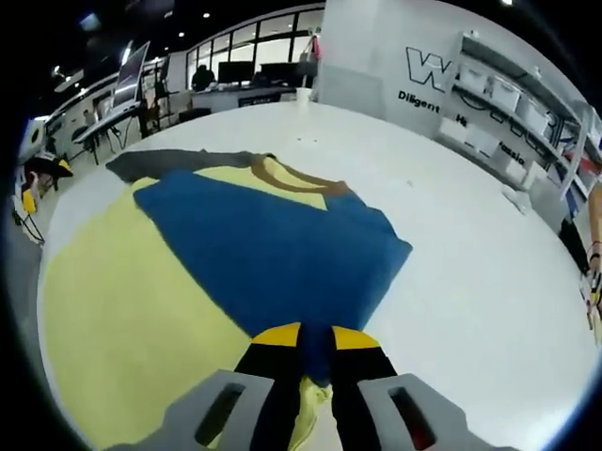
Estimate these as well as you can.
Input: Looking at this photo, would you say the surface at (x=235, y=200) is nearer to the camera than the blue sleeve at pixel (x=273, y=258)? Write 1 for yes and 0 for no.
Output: 0
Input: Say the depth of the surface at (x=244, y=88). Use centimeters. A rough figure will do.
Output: Around 166cm.
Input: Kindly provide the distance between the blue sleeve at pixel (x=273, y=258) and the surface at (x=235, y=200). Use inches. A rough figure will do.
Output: 3in or so.
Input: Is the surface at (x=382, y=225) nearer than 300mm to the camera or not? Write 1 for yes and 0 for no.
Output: 1
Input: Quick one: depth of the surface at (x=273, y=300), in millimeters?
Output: About 128mm.
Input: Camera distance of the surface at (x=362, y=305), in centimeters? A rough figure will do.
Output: Somewhere near 13cm.
